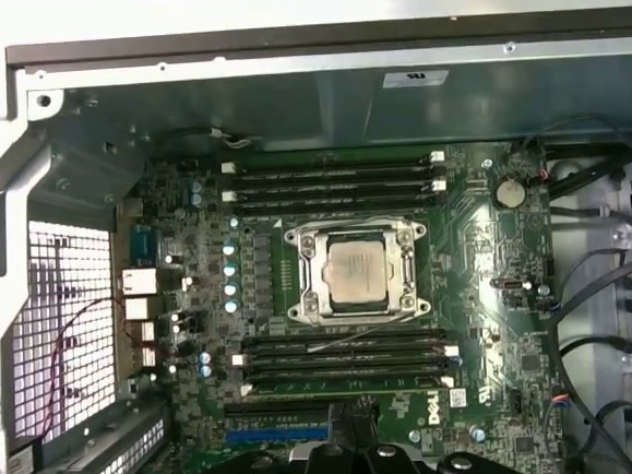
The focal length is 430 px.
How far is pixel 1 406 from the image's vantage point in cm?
17.0

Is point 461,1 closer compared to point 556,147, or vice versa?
point 461,1

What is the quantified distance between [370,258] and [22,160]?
0.210 m

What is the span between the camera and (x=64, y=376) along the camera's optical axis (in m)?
0.228

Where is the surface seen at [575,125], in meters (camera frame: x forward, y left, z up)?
(0.296, -0.180, 0.077)

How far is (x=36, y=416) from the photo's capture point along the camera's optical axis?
197mm

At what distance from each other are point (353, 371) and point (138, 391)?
0.152 meters

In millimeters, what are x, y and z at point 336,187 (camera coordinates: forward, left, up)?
(321, -15, 36)

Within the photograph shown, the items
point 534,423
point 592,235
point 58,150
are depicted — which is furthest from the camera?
point 592,235

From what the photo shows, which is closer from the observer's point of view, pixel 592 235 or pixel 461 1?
pixel 461 1

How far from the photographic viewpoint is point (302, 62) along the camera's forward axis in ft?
0.569

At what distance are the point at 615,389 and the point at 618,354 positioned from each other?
27mm

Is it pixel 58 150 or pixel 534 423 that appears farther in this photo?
pixel 534 423

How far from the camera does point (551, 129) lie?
30.0 centimetres

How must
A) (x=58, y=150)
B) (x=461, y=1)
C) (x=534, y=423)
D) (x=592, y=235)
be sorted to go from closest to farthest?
(x=461, y=1) < (x=58, y=150) < (x=534, y=423) < (x=592, y=235)

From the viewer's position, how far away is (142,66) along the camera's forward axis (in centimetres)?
17.7

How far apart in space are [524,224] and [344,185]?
0.444 ft

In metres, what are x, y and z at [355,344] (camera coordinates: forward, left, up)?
(0.310, -0.029, -0.078)

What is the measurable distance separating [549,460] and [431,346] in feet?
0.393

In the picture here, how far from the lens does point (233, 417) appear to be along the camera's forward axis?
0.312 metres

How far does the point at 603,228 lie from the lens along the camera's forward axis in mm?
324

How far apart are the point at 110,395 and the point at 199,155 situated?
17.6cm

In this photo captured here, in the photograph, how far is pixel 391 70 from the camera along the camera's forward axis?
179 mm
